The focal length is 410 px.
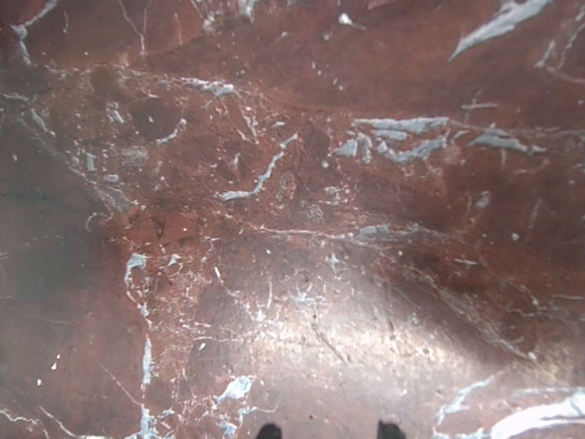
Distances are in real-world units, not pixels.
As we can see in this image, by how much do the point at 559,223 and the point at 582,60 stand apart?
4.2 cm

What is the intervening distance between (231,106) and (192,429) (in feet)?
0.417

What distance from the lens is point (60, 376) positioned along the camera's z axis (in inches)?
8.22

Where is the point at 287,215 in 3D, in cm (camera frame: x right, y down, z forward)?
(-0.1, -0.1, 14.5)

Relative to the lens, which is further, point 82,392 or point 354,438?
point 82,392

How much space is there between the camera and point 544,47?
0.105 metres

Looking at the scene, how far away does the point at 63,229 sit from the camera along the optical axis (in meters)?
0.190

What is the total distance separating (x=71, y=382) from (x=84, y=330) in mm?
30

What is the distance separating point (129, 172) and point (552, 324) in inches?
6.26

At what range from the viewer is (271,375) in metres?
0.159

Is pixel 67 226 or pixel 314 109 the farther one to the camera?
pixel 67 226

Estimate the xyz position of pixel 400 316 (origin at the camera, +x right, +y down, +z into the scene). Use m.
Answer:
(0.036, 0.030, 0.134)

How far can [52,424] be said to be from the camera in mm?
217

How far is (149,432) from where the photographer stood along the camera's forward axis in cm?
19.1

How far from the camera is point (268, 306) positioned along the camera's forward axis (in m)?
0.154

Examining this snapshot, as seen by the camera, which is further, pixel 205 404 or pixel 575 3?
pixel 205 404

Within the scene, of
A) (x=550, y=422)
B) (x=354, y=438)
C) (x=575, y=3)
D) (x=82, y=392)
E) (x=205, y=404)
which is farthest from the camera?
(x=82, y=392)

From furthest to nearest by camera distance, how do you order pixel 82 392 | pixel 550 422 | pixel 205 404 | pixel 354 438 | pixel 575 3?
1. pixel 82 392
2. pixel 205 404
3. pixel 354 438
4. pixel 550 422
5. pixel 575 3

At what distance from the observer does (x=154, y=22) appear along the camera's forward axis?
6.03 inches

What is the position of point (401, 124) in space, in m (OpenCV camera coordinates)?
(0.034, -0.028, 0.124)

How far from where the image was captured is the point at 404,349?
0.445 ft

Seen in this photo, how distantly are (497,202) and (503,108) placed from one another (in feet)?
0.083

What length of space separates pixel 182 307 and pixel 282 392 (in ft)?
0.168
